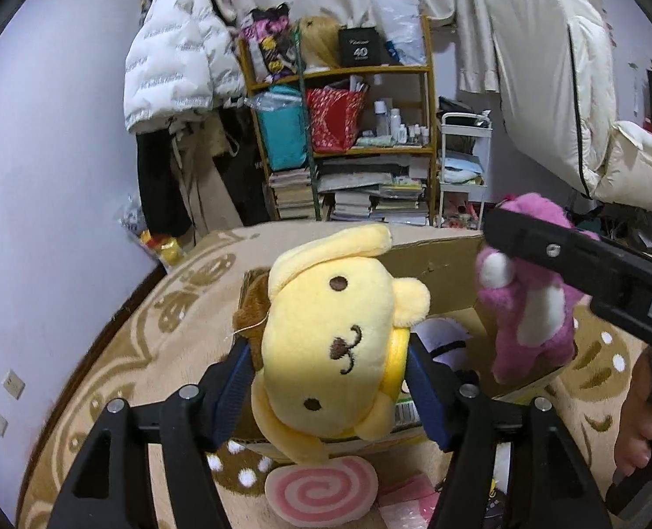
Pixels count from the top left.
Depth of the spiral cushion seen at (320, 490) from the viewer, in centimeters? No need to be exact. 13cm
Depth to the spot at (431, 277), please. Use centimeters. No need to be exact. 25cm
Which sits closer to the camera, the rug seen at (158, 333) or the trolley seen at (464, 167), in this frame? the rug
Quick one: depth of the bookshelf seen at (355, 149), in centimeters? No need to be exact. 95cm
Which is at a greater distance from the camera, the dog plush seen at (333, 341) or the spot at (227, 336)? the spot at (227, 336)
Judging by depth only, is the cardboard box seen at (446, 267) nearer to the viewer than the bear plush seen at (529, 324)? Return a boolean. false
